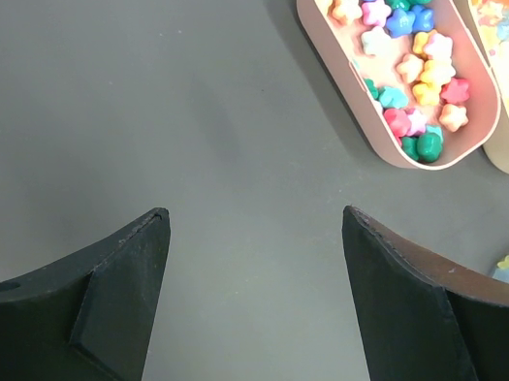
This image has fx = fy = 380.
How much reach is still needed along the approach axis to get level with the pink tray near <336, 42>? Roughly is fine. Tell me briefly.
Estimated 162mm.
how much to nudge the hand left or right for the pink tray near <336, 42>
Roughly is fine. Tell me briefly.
Approximately 58mm right.
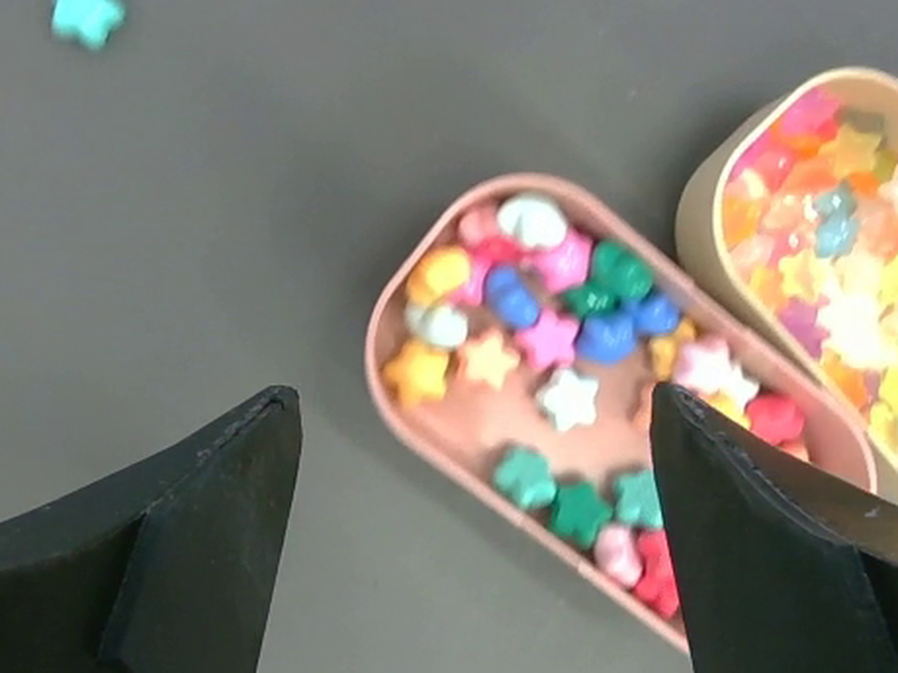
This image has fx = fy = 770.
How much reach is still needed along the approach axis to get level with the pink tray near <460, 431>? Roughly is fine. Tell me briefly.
Estimated 67mm.
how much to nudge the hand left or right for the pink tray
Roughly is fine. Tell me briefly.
Approximately 4mm left.
